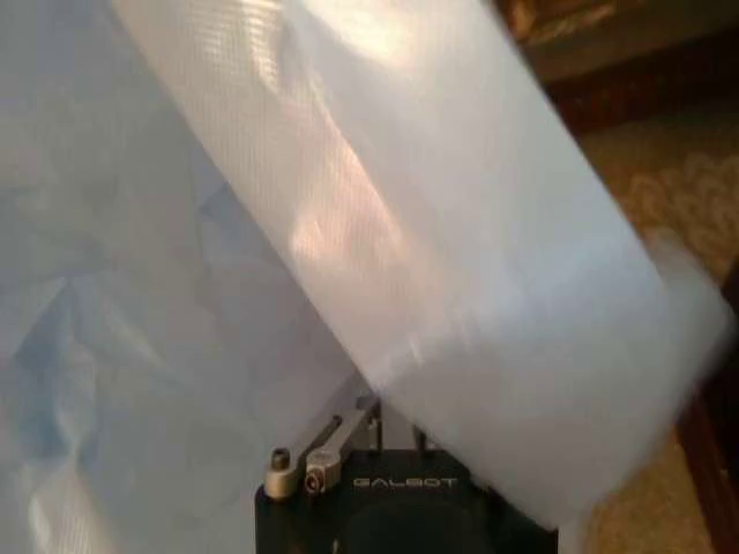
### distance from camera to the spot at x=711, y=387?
Relative to the camera, the spot at x=711, y=387 sits at a depth of 41.6 cm.

